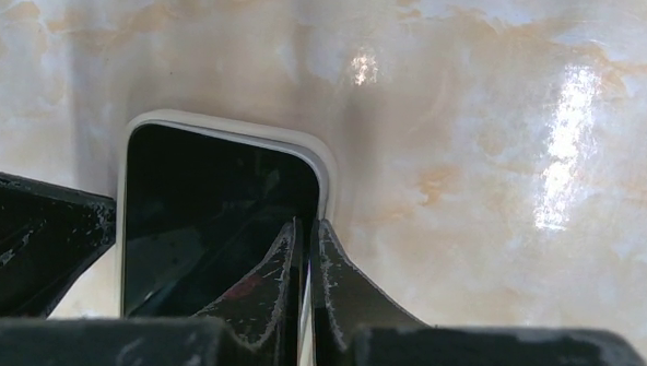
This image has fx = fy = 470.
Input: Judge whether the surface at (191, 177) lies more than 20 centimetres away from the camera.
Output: No.
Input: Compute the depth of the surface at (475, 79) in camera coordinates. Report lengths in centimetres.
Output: 14.6 centimetres or so.
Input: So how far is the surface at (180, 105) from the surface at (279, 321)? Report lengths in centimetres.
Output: It comes to 11.3 centimetres.
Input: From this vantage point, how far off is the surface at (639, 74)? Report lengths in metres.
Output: 0.137 metres from the camera.
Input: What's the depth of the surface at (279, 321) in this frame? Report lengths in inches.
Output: It's 2.9 inches away.
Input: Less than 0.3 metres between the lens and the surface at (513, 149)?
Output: Yes.
